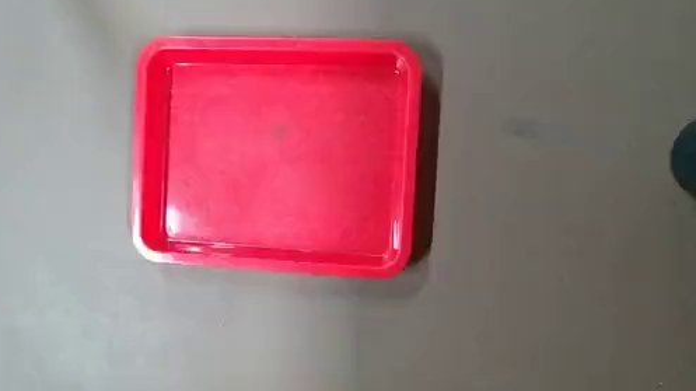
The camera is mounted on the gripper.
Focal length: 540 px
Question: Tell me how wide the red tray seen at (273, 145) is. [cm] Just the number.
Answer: 33.1

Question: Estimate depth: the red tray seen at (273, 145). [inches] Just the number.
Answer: 25.5

